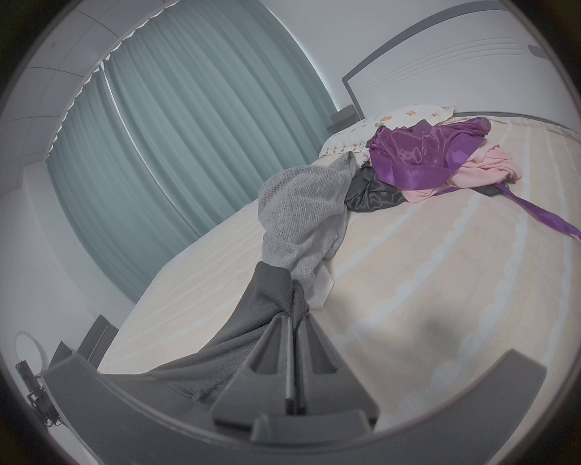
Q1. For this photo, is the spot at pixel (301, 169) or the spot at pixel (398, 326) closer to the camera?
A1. The spot at pixel (398, 326) is closest.

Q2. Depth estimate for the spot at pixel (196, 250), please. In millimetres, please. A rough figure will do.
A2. Maybe 764 millimetres.

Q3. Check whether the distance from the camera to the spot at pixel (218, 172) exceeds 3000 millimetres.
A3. no

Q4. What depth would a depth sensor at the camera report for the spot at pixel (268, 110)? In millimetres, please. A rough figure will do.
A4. The spot at pixel (268, 110) sits about 1092 millimetres away.

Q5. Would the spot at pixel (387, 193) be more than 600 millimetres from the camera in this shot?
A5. no

